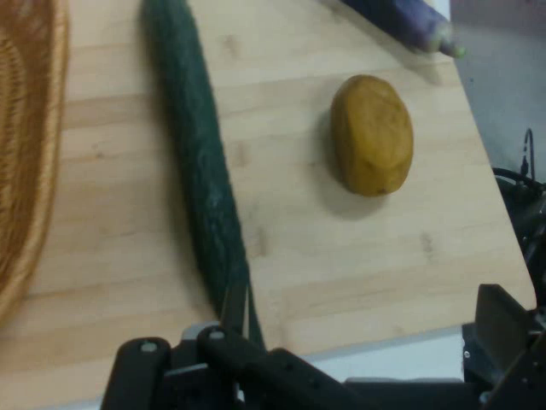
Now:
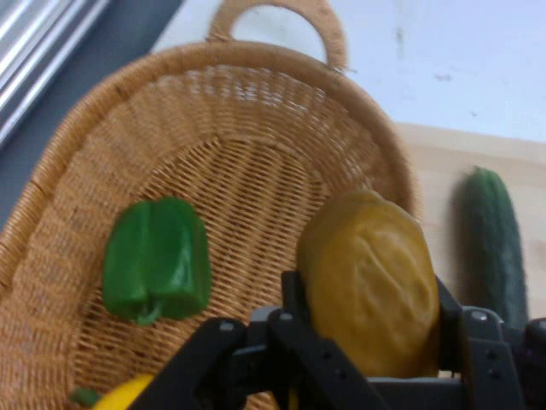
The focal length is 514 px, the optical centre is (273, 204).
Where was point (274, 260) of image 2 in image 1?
out of view
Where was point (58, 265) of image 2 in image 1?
out of view
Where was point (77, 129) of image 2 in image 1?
out of view
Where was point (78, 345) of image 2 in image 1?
out of view
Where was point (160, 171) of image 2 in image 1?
out of view
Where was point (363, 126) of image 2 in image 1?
out of view
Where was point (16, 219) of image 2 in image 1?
out of view
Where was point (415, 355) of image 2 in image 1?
out of view
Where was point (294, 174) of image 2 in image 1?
out of view
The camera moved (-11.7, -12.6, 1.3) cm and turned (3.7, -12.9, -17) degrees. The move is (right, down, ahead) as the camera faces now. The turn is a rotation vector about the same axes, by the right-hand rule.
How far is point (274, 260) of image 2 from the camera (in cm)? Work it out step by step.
Same point in image 1: out of view, so can't triangulate
Estimated depth ≈ 41.0 cm
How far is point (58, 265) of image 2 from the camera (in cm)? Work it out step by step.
Same point in image 1: out of view, so can't triangulate
Estimated depth ≈ 36.7 cm
